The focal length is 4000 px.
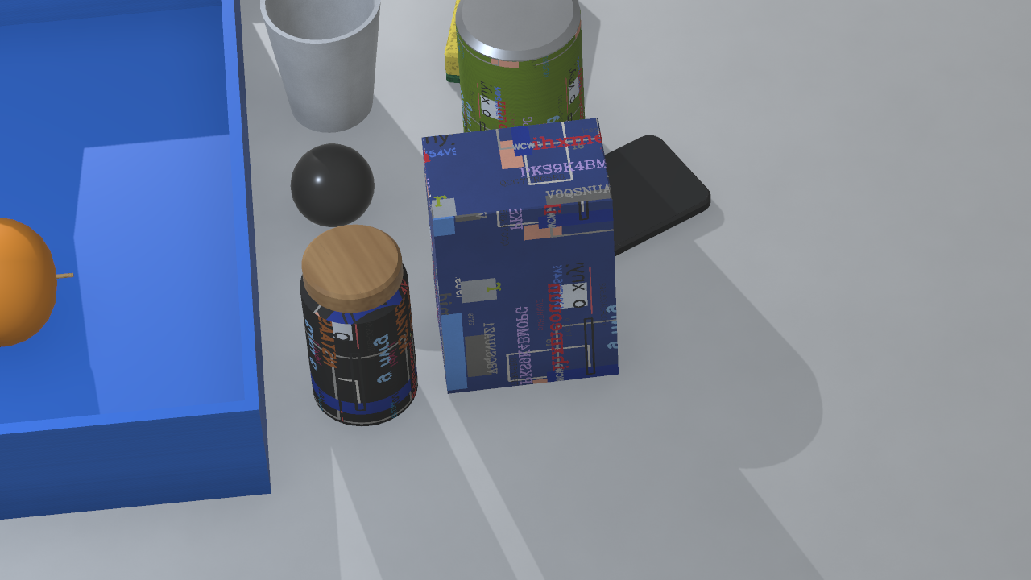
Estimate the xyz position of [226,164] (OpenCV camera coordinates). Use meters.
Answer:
(-0.175, -0.076, 2.428)

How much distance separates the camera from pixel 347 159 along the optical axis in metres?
2.366

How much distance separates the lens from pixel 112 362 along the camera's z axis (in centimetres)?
232.9

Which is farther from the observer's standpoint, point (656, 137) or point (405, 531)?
point (656, 137)

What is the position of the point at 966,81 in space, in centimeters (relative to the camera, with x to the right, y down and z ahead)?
(27.7, -12.8, 245.2)

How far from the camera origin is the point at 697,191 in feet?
7.844

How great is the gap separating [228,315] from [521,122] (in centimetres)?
20.8

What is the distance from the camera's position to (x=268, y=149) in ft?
8.003

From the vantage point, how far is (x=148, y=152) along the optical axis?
2.438 meters

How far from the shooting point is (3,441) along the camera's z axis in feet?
7.243

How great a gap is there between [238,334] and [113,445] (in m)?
0.147

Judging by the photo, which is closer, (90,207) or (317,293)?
(317,293)

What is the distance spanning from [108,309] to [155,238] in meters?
0.061

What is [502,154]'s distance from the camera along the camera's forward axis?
2.222 metres

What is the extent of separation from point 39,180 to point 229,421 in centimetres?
28.7

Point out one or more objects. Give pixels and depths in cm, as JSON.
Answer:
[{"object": "box", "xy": [522, 254], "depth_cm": 222.2}, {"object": "ball", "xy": [332, 185], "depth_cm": 235.8}]

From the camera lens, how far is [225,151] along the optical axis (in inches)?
95.89
